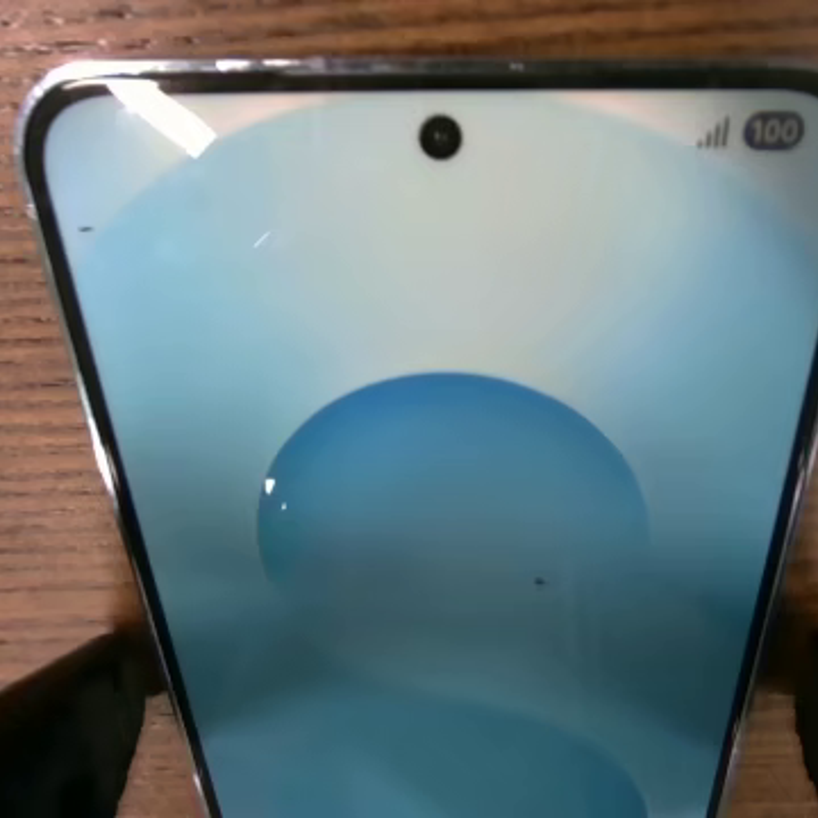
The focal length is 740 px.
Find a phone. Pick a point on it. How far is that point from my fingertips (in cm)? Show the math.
Where the fingertips would meet: at (471, 672), depth ≈ 9.5 cm
Phone: at (455, 285), depth ≈ 6.8 cm
Ahead = object depth - fingertip depth = 6.8 - 9.5 = -2.7 cm
Right of the fingertips ≈ -0.1 cm
Down from the fingertips ≈ -4.5 cm
Distance = √(ahead² + right² + down²) = √((-2.7)² + (-0.1)² + (-4.5)²) = 5.2 cm
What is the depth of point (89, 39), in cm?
6.3
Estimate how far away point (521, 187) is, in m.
0.064
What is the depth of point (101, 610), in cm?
9.4
